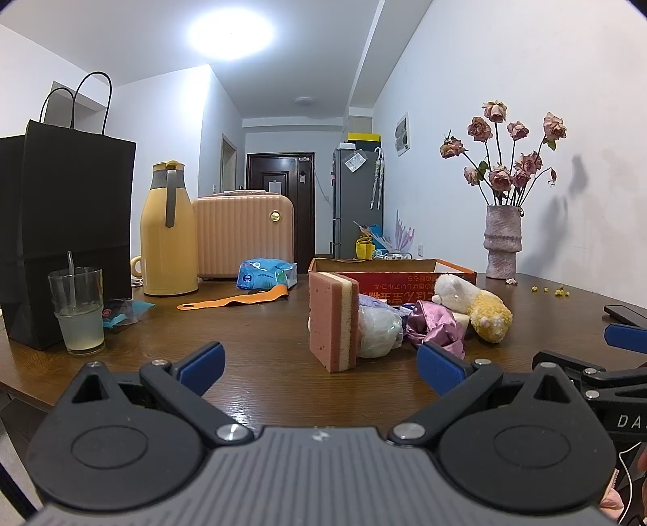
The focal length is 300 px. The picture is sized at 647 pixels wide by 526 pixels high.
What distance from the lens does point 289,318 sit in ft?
1.65

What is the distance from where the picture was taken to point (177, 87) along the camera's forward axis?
2.63 metres

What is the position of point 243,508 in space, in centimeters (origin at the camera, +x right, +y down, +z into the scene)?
(-1.3, 3.9, 3.7)

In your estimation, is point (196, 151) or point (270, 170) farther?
point (270, 170)

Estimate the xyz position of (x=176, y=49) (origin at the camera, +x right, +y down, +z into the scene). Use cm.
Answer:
(-148.3, -223.1, 219.1)

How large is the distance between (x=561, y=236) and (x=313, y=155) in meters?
4.62

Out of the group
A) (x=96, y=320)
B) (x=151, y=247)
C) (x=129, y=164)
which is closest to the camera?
(x=96, y=320)

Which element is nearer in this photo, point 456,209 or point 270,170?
point 456,209

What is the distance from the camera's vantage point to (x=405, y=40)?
199.7 centimetres

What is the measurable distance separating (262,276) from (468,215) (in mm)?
1246

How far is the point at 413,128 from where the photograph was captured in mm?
2227

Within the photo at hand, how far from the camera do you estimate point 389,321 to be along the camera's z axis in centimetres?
33.6

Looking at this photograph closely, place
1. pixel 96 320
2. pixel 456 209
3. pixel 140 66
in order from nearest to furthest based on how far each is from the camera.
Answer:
pixel 96 320 → pixel 456 209 → pixel 140 66

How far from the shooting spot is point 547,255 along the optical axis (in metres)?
0.86

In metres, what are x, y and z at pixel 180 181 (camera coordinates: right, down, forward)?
(-0.334, -0.209, 0.635)

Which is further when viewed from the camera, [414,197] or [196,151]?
[196,151]

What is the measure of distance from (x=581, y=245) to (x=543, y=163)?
34.3 cm

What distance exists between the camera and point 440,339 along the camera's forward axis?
28.1 centimetres

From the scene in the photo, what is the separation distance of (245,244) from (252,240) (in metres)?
0.02

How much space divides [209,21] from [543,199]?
2809 mm

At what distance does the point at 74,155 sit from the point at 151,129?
309.9 centimetres

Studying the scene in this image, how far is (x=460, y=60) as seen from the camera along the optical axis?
4.201 feet

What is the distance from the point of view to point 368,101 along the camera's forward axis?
11.583 ft
